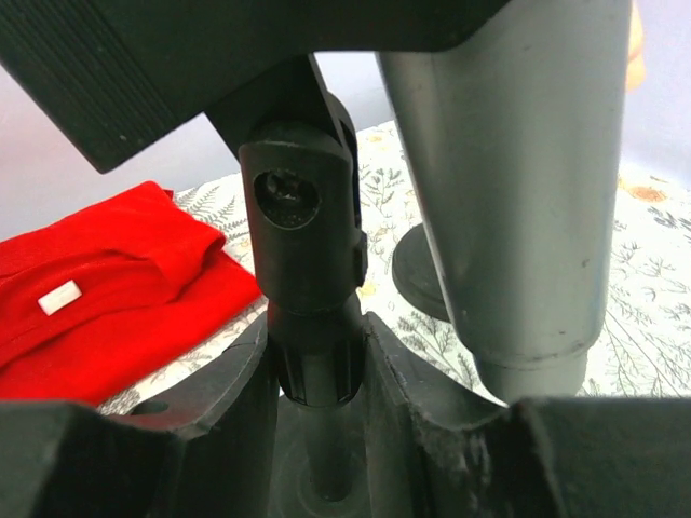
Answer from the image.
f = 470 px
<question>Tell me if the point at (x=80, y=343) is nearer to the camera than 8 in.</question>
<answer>nope</answer>
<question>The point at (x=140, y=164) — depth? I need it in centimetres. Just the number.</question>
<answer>47.0</answer>
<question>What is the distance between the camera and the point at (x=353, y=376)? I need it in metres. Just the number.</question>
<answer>0.122</answer>
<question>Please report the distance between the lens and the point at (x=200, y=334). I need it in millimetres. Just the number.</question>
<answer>304</answer>
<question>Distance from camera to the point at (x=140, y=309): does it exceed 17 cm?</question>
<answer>yep</answer>
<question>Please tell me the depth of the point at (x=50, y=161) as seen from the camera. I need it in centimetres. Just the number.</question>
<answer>42.5</answer>
